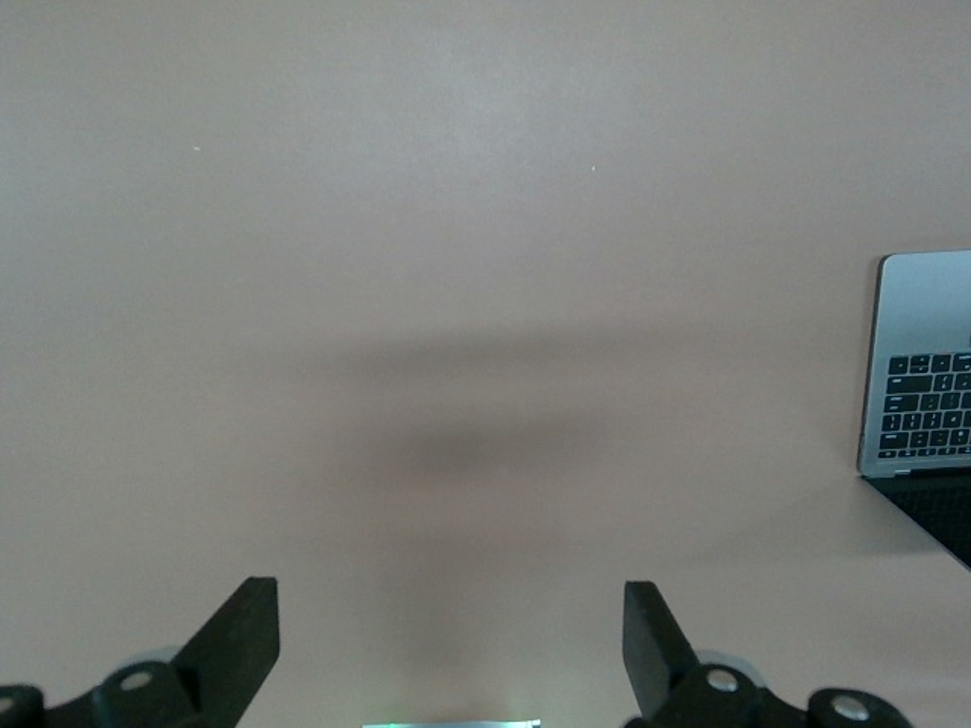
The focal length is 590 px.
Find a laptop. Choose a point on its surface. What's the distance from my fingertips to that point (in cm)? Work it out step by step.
Where the fingertips would meet: at (453, 592), depth ≈ 16.4 cm
Laptop: at (915, 439), depth ≈ 54.7 cm
Forward = object depth − fingertip depth = 54.7 − 16.4 = 38.3 cm
Right of the fingertips ≈ 41.0 cm
Down from the fingertips ≈ 0.2 cm
Total distance = √(forward² + right² + down²) = √(38.3² + 41.0² + 0.2²) = 56.1 cm
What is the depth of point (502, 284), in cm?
50.8
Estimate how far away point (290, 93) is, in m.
0.47
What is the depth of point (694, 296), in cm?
51.3
